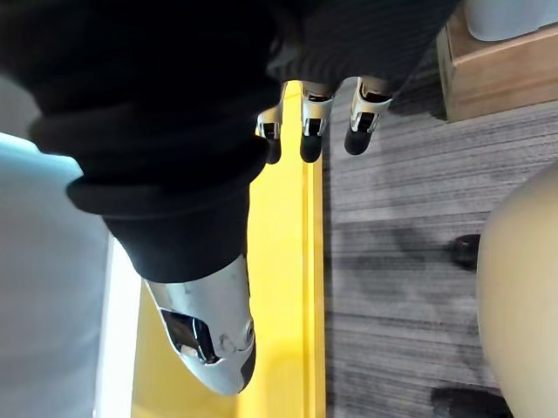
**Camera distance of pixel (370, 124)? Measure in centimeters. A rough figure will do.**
16 cm

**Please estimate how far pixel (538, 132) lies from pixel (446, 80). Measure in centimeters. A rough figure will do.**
21 cm

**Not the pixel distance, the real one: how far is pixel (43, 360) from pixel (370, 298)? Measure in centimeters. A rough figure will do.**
91 cm

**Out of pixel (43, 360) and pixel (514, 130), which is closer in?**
pixel (514, 130)

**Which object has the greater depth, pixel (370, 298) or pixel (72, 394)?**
pixel (72, 394)

